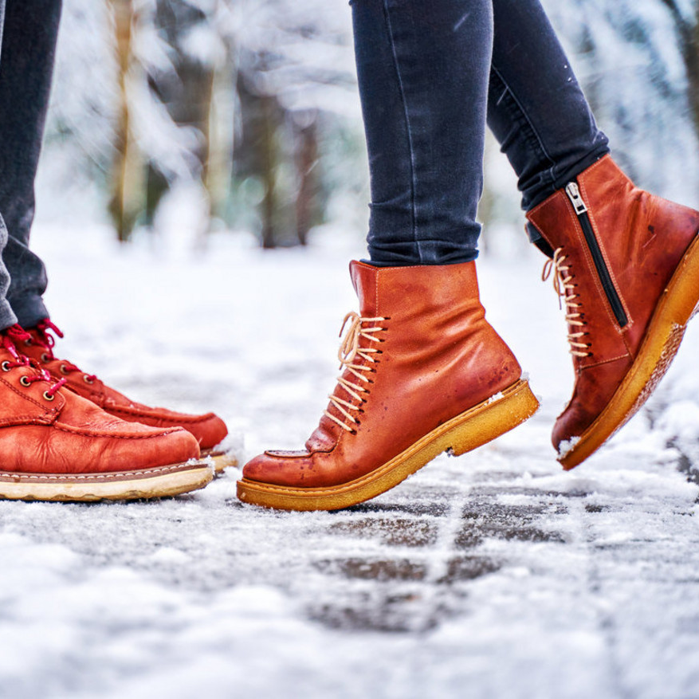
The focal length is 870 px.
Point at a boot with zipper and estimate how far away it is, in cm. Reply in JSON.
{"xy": [399, 393], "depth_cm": 70.0}
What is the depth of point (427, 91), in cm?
67.0
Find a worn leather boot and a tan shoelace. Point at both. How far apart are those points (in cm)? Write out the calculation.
Worn leather boot: at (2, 430), depth ≈ 74.3 cm
Tan shoelace: at (355, 367), depth ≈ 71.3 cm
Offset in the image plane ≈ 30.2 cm
Depth offset = 74.3 − 71.3 = 3.0 cm
Total distance = √(offset in the image plane² + depth offset²) = √(30.2² + 3.0²) = 30.3 cm
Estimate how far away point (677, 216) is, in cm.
73.4
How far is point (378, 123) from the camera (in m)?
0.69
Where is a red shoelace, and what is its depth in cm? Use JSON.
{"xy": [26, 361], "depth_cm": 77.7}
